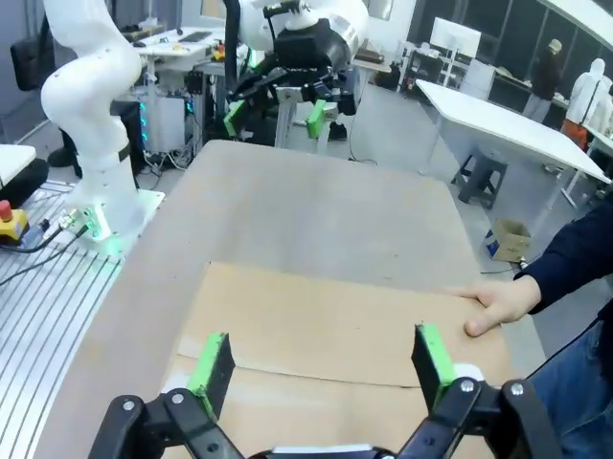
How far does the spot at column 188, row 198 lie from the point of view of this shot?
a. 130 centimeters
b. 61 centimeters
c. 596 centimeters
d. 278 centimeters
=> b. 61 centimeters
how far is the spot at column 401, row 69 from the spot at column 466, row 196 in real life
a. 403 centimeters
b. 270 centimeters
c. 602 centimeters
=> b. 270 centimeters
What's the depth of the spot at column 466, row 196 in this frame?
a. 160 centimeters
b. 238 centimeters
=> b. 238 centimeters
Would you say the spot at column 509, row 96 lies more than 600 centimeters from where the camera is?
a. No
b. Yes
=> a. No
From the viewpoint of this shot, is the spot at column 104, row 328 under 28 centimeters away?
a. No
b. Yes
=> a. No
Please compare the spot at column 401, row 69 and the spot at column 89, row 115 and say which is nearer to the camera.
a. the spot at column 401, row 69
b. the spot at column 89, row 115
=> b. the spot at column 89, row 115
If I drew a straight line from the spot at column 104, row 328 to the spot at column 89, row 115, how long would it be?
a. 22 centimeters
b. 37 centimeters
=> b. 37 centimeters
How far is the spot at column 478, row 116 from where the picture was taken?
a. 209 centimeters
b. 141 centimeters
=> b. 141 centimeters
